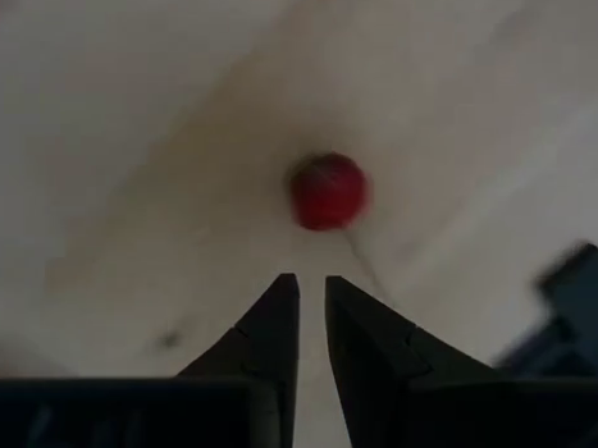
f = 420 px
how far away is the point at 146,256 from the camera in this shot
Around 124 mm.

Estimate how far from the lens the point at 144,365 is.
Estimated at 140 mm.

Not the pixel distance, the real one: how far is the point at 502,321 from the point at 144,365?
Roughly 137 mm in a straight line.

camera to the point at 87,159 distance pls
109 mm.

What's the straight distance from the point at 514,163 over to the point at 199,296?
Around 112 mm.

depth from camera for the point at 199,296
The point at 199,296 sits about 134 mm away.

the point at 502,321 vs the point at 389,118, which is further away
the point at 502,321

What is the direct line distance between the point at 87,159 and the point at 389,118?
87 mm or so.

